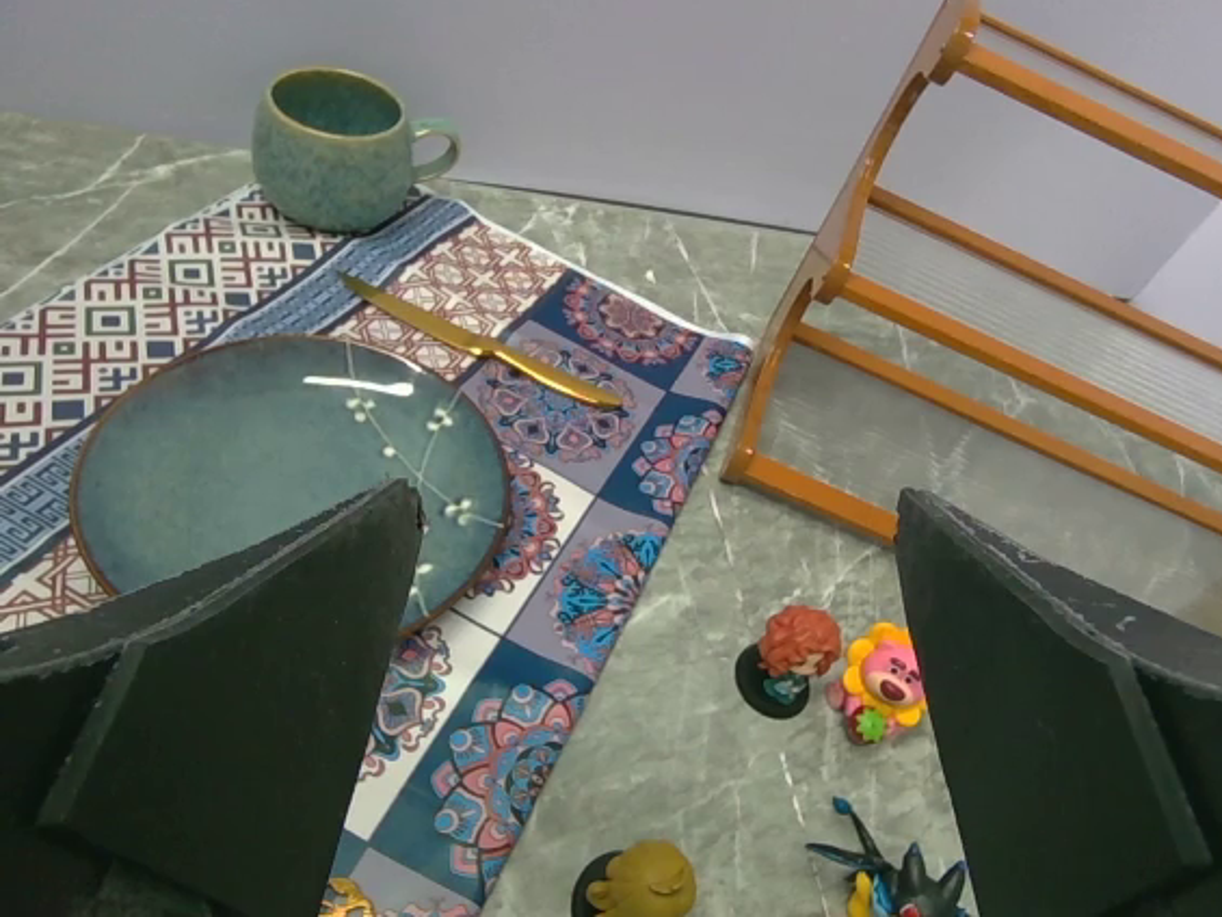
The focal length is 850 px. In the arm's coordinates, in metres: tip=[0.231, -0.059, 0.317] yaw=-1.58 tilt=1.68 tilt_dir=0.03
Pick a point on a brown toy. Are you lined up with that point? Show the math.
Brown toy: at (645, 879)
Going straight down, the gripper lands: below the image
Error right in the image ≈ 0.077 m
Error up in the image ≈ 0.019 m
Image right, in the arm's axes = (cos(yaw), sin(yaw)) = (cos(-1.58), sin(-1.58)) = (-0.009, -1.000)
Image up, in the arm's axes = (-sin(yaw), cos(yaw)) = (1.000, -0.009)
Move = error right × image right + error up × image up = 0.077 × (-0.009, -1.000) + 0.019 × (1.000, -0.009) = (0.018, -0.077) m
New position = tip + move = (0.231, -0.059) + (0.018, -0.077) = (0.249, -0.136) m
Distance to move = √(0.018² + (-0.077)²) = 0.079 m
Lined up (within 0.02 m)? 0.079 ≥ 0.02, so no
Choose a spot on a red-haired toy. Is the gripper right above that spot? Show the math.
Red-haired toy: at (801, 645)
Going straight down, the gripper lands: below the image
Error right in the image ≈ 0.156 m
Error up in the image ≈ 0.141 m
Image right, in the arm's axes = (cos(yaw), sin(yaw)) = (cos(-1.58), sin(-1.58)) = (-0.009, -1.000)
Image up, in the arm's axes = (-sin(yaw), cos(yaw)) = (1.000, -0.009)
Move = error right × image right + error up × image up = 0.156 × (-0.009, -1.000) + 0.141 × (1.000, -0.009) = (0.140, -0.157) m
New position = tip + move = (0.231, -0.059) + (0.140, -0.157) = (0.371, -0.216) m
Distance to move = √(0.140² + (-0.157)²) = 0.210 m
Lined up (within 0.02 m)? 0.210 ≥ 0.02, so no
